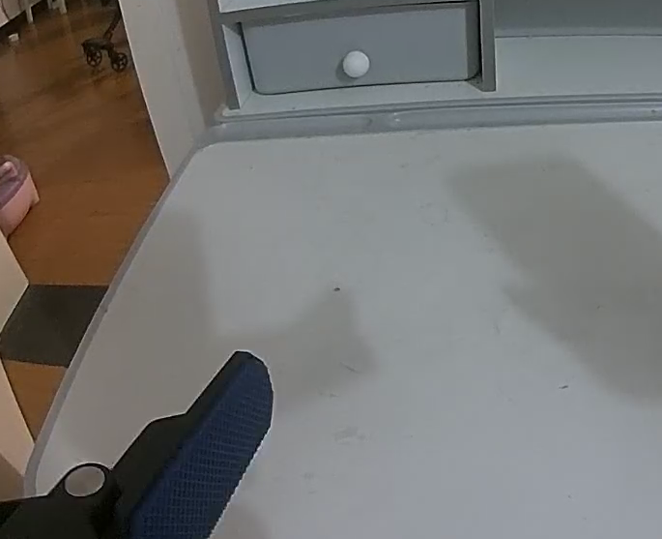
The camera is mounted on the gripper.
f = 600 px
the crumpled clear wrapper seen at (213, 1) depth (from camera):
not in frame
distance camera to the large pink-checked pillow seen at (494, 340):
no large pink-checked pillow visible
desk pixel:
(599, 237)
